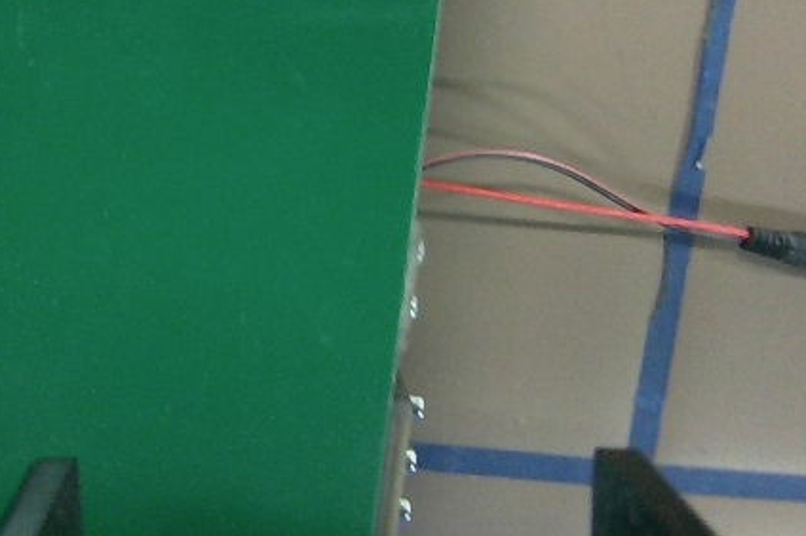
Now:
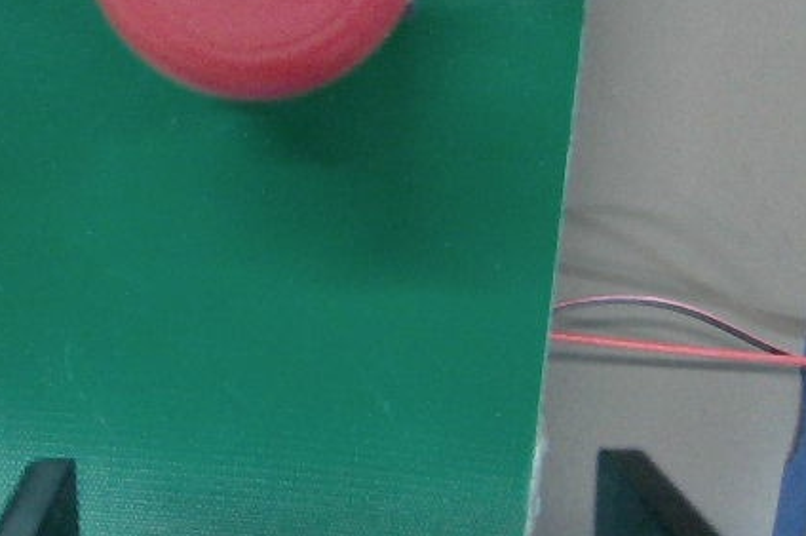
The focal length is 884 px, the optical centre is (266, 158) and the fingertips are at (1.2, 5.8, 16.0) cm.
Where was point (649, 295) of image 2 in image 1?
[527, 152]
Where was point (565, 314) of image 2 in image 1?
[446, 170]
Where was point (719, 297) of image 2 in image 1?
[592, 166]
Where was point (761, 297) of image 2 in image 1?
[629, 167]
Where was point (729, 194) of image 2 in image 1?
[601, 74]
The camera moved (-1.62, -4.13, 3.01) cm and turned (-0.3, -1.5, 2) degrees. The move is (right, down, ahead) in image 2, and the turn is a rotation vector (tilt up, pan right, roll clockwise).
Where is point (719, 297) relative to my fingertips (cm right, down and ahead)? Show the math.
Same point in image 1: (592, 166)
Lens distortion: small
Corrected for the turn = (592, 166) rotated by (0.3, 1.5, -2) degrees = (619, 150)
Shift in y = 150 - 297 = -147 px
Pixels from centre = 150 - 158 = -8 px
Depth = (focal length × move down - pixels from centre × move ahead) / shift = (884 × (-4.13) - (-8) × 3.01) / (-147) = (-3650.92 - (-24.08)) / (-147) = -3626.84 / (-147) = 24.7 cm
Right of the camera = (x - centre x) × depth / focal length = (719 - 266) × 24.7 / 884 = 12.7 cm
Down from the camera = (y - centre y) × depth / focal length = (297 - 158) × 24.7 / 884 = 3.9 cm
Offset = (right, down, depth) - fingertips = (12.7, 3.9, 24.7) - (1.2, 5.8, 16.0) = (11.5, -1.9, 8.7) cm
If I closed now, would that point be between the fingertips? no
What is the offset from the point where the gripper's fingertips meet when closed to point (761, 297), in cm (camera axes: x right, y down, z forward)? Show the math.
Same point in image 1: (629, 167)
Lens distortion: small
Corrected for the turn = (629, 167) rotated by (0.3, 1.5, -2) degrees = (656, 149)
Shift in y = 149 - 297 = -148 px
Pixels from centre = 149 - 158 = -9 px
Depth = (focal length × move down - pixels from centre × move ahead) / shift = (884 × (-4.13) - (-9) × 3.01) / (-148) = (-3650.92 - (-27.09)) / (-148) = -3623.83 / (-148) = 24.5 cm
Right of the camera = (x - centre x) × depth / focal length = (761 - 266) × 24.5 / 884 = 13.7 cm
Down from the camera = (y - centre y) × depth / focal length = (297 - 158) × 24.5 / 884 = 3.9 cm
Offset = (right, down, depth) - fingertips = (13.7, 3.9, 24.5) - (1.2, 5.8, 16.0) = (12.5, -1.9, 8.5) cm
If I closed now, would that point be between the fingertips? no
